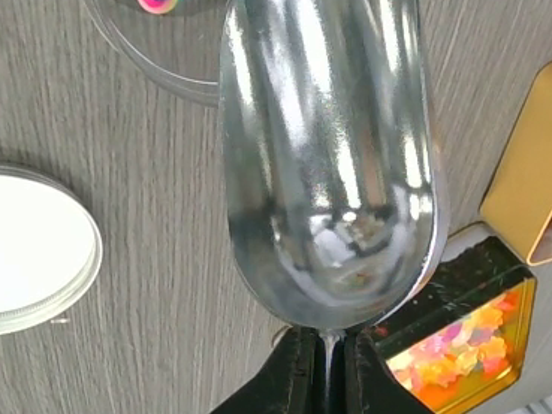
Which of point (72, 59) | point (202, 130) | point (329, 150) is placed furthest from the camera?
point (202, 130)

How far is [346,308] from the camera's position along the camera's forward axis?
12.5 centimetres

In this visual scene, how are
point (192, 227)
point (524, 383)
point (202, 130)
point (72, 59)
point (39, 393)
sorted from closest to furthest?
point (72, 59)
point (202, 130)
point (192, 227)
point (39, 393)
point (524, 383)

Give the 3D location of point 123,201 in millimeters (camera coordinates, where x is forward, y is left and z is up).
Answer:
(263, 65, 2)

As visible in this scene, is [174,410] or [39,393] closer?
[39,393]

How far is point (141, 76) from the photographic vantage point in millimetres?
231

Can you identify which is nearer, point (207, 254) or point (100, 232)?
point (100, 232)

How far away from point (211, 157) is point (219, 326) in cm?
12.1

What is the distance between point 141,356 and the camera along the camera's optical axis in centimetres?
33.5

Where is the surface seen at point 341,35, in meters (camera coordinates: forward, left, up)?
(0.117, -0.013, 0.033)

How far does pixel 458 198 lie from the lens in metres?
0.360

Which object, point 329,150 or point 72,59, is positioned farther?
point 72,59

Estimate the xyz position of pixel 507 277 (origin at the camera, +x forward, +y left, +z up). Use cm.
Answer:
(35.3, -14.5, -4.4)

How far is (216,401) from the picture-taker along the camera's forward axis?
1.306ft

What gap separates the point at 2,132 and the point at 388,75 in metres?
0.159

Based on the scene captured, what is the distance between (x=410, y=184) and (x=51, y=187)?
0.159 m

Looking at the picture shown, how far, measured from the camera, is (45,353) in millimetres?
303

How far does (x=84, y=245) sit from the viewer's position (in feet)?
0.881

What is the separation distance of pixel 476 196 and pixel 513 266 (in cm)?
5.1

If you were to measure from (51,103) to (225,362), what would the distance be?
0.205 metres

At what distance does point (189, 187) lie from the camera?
272mm

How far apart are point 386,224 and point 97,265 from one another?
17.6cm

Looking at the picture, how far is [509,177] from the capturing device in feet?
1.136
